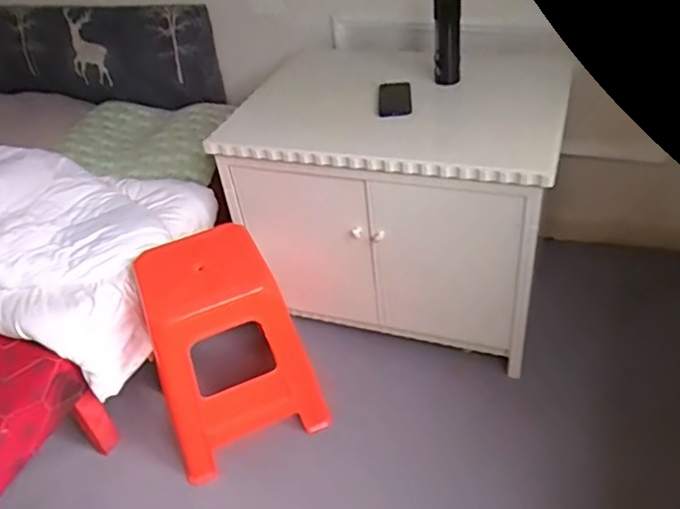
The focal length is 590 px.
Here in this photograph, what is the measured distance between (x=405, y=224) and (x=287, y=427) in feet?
1.90

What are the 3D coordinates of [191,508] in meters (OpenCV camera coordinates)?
(-0.362, 0.621, 1.452)

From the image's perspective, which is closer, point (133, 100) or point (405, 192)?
point (405, 192)

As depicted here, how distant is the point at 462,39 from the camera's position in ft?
4.69

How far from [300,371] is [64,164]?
1030mm

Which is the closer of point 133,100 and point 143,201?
point 143,201

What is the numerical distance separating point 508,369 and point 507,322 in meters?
0.15

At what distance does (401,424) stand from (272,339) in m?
0.56

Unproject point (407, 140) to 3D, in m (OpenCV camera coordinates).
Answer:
(0.168, -0.283, 1.474)

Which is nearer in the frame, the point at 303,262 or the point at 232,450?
the point at 232,450

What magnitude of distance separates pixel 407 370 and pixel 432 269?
1.307 feet

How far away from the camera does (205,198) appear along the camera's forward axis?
1.70 metres

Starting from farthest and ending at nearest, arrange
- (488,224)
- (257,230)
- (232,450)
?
(257,230) → (232,450) → (488,224)

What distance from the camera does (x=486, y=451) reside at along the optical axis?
5.042 ft

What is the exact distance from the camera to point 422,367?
5.531 ft

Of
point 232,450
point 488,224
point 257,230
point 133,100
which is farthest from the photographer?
point 133,100

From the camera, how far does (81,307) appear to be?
1386 millimetres

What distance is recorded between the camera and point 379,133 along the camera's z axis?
4.750 ft

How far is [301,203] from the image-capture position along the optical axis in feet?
4.72

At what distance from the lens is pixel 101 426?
1.47 metres

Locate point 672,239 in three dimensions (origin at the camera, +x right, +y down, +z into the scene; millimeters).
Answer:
(993, -46, 1776)

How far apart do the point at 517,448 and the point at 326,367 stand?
578 mm

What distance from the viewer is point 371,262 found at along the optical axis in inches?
58.66
